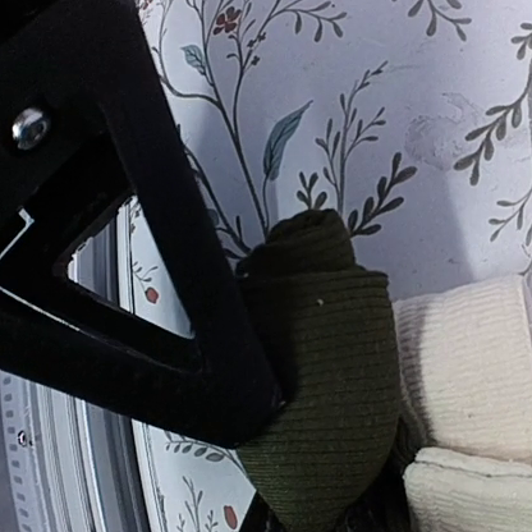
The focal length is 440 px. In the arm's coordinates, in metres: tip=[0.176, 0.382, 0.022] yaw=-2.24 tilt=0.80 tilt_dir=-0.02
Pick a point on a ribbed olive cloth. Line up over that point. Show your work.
Ribbed olive cloth: at (320, 310)
Spot straight below the gripper: (312, 498)
Gap right in the picture ≈ 0.014 m
Gap up in the picture ≈ 0.043 m
Picture right, in the arm's axes = (cos(yaw), sin(yaw)) = (cos(-2.24), sin(-2.24)) = (-0.620, -0.784)
Picture up, in the arm's axes = (-sin(yaw), cos(yaw)) = (0.784, -0.620)
Move = gap right × picture right + gap up × picture up = 0.014 × (-0.620, -0.784) + 0.043 × (0.784, -0.620) = (0.025, -0.038) m
New position = tip + move = (0.176, 0.382) + (0.025, -0.038) = (0.201, 0.344) m
Length of the move = √(0.025² + (-0.038)²) = 0.045 m
Lined up to begin with (within 0.02 m)? 0.045 ≥ 0.02, so no
